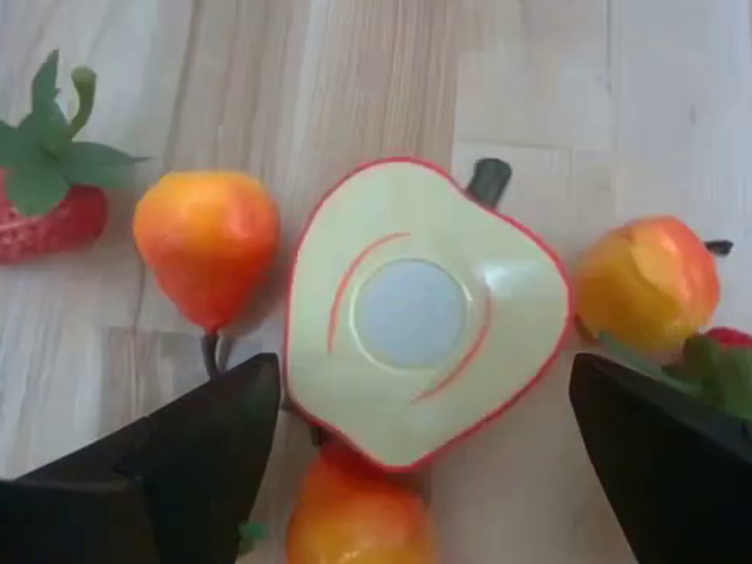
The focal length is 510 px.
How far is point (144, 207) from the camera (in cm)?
10.9
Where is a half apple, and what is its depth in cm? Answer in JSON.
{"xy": [420, 307], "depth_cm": 9.8}
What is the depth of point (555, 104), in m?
0.144
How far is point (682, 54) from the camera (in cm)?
14.9
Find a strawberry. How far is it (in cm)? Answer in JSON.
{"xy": [22, 180], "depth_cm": 11.4}
